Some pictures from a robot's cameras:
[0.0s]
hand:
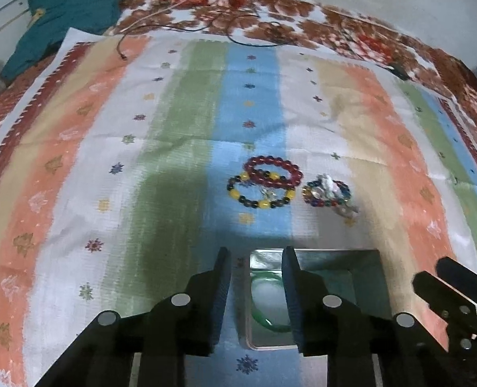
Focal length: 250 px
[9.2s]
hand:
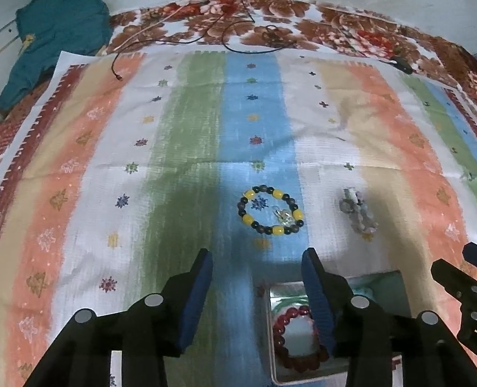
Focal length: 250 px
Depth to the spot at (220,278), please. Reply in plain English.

It's 0.261 m away.

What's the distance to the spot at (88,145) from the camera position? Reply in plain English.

0.374 m, roughly.

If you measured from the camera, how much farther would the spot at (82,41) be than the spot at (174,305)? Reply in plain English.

Estimated 0.463 m.

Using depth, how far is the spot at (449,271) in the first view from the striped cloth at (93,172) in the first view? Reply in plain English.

Around 0.422 m.

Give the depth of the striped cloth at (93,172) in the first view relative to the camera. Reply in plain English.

0.311 m, roughly.

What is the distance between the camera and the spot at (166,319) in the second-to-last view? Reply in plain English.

Roughly 0.070 m.

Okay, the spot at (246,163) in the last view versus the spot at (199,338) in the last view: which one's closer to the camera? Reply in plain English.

The closer one is the spot at (199,338) in the last view.

